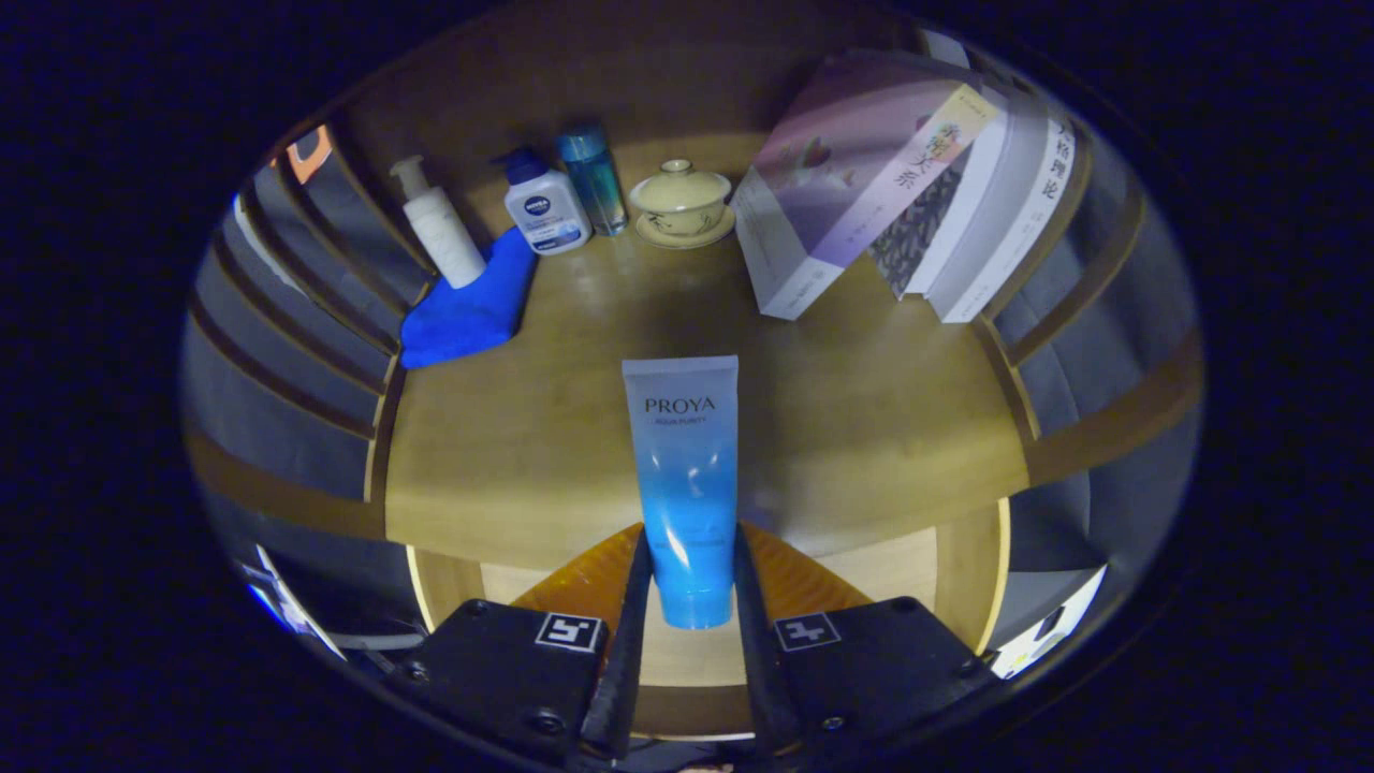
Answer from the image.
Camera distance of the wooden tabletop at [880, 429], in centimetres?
20.1 centimetres
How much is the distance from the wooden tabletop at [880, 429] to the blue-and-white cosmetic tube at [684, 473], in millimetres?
153 millimetres
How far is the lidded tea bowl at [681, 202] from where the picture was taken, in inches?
9.0 inches
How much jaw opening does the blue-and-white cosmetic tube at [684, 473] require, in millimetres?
33 millimetres
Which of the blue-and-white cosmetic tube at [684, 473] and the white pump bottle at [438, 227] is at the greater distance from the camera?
The white pump bottle
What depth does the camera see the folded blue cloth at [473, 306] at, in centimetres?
25.3 centimetres
